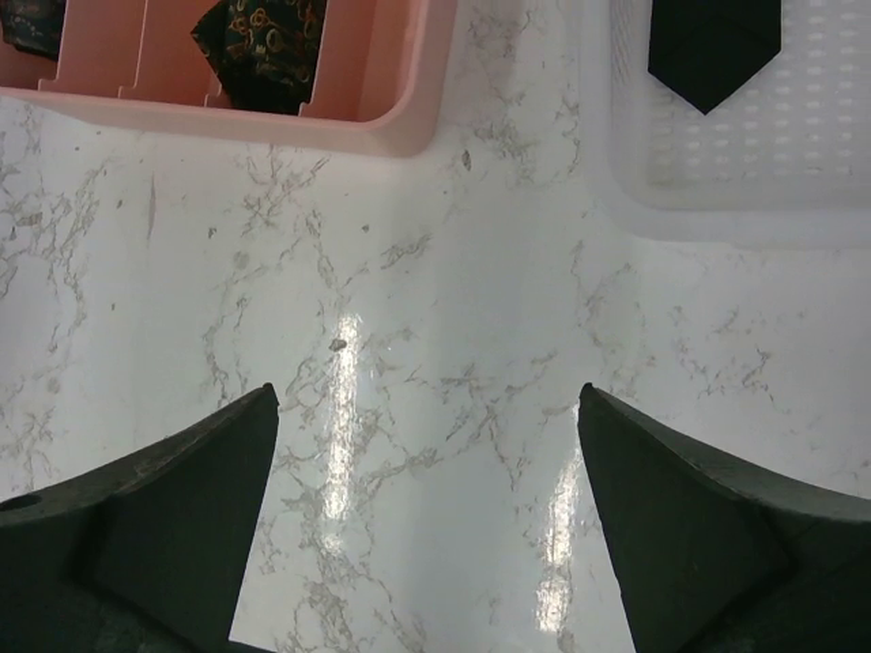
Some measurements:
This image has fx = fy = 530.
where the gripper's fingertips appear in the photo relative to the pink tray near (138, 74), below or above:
below
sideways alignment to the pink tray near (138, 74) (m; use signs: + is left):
0.18
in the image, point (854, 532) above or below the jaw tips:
below
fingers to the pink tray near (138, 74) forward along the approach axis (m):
0.25
